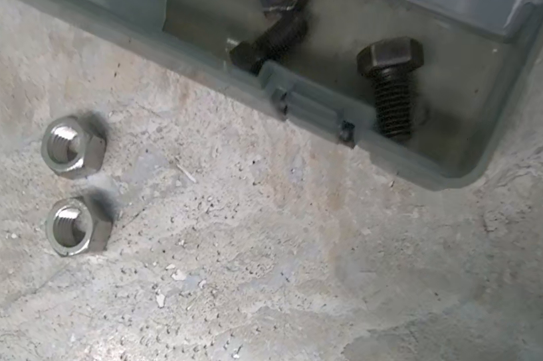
The actual distance between the black screw at <249, 54> and the silver nut at <80, 225> is close to 4.0 inches.
Measured across, the silver nut at <80, 225> comes to 1.1 inches.
